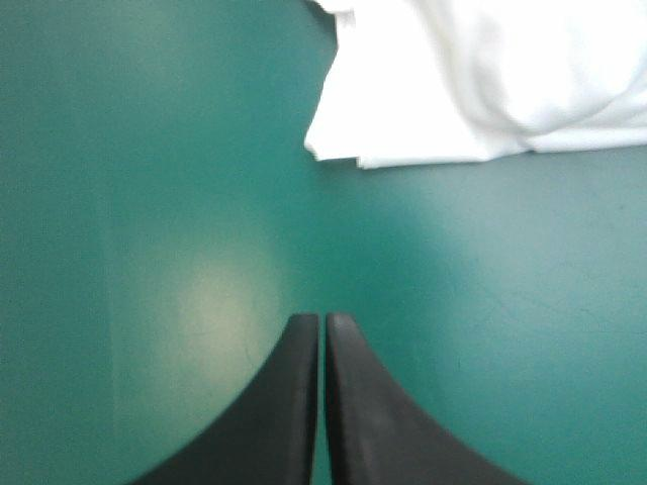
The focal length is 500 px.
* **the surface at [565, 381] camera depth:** 271 millimetres.
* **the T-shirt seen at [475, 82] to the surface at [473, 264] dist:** 100 millimetres.
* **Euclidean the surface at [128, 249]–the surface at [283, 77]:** 143 millimetres.
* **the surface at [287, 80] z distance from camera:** 294 millimetres.
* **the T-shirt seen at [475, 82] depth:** 273 millimetres.
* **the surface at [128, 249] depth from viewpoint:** 314 millimetres.
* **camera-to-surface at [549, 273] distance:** 271 millimetres.
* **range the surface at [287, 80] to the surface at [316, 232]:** 91 millimetres.
